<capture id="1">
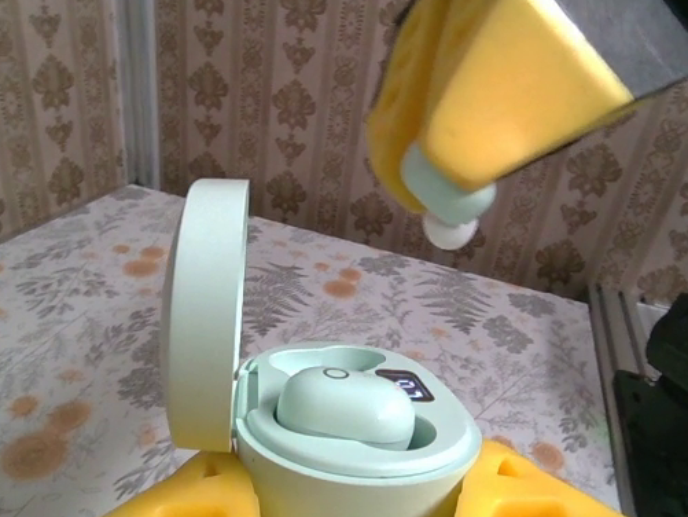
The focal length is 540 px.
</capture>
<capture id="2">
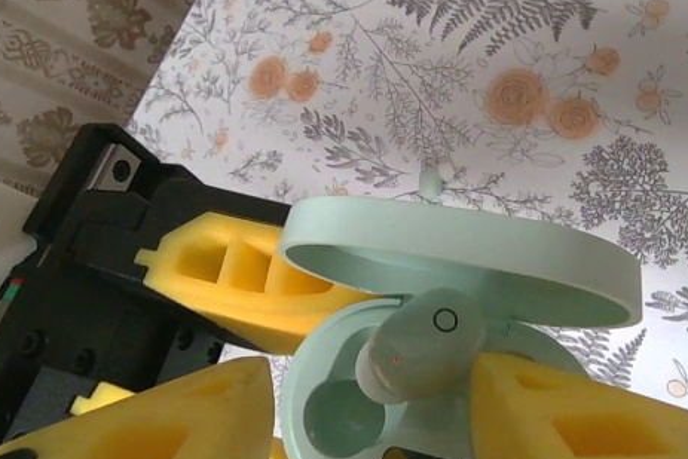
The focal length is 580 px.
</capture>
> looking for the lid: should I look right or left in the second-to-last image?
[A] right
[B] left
B
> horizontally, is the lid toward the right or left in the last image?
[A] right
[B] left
A
